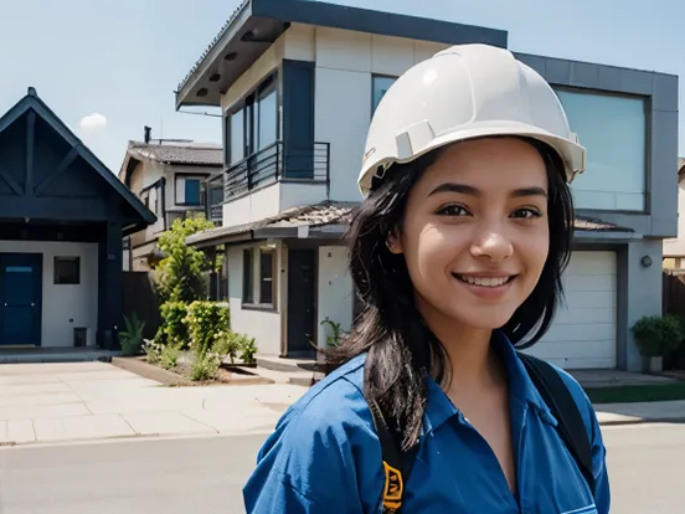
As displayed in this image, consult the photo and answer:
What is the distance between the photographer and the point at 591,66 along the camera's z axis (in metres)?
18.5

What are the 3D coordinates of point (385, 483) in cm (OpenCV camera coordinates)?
(8, 41, 149)

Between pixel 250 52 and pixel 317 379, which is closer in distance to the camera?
pixel 317 379

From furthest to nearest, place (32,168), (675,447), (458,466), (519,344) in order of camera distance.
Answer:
(32,168) → (675,447) → (519,344) → (458,466)

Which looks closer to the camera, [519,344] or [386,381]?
[386,381]

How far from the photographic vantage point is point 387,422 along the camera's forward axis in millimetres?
1568

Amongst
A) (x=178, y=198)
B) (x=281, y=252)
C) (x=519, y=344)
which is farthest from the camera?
(x=178, y=198)

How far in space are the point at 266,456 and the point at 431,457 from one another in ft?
1.04

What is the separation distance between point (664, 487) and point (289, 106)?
11.4 meters

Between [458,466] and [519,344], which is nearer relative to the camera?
[458,466]

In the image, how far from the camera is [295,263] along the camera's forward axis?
17139 millimetres

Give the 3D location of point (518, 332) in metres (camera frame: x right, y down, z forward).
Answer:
(0.47, 0.20, 2.22)

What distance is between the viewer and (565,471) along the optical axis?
1.81 m

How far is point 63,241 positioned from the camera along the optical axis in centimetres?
2320

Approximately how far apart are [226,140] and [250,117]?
2368mm

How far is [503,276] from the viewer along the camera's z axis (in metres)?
1.80

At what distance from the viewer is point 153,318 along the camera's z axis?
23057mm

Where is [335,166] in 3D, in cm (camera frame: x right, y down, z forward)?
(-14, -186, 1724)

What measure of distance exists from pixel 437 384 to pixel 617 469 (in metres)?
7.73

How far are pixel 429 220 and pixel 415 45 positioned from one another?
16659mm

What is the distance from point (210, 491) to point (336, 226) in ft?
26.8

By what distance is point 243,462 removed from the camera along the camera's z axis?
9.05m

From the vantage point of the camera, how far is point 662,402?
14.0m
